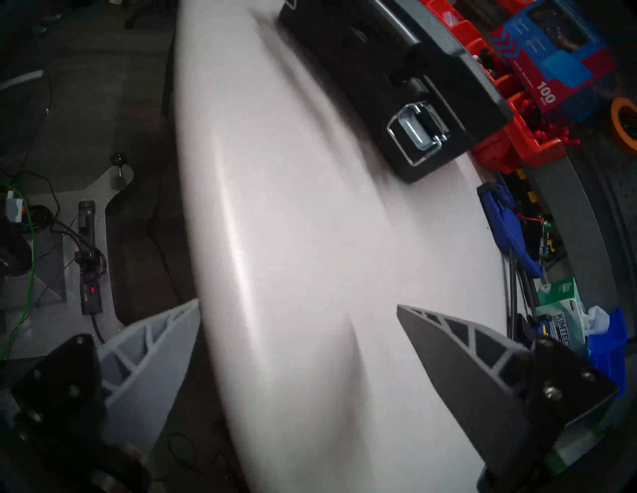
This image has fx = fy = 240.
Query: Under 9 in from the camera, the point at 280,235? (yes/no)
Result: Yes.
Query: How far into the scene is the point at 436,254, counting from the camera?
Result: About 224 mm.
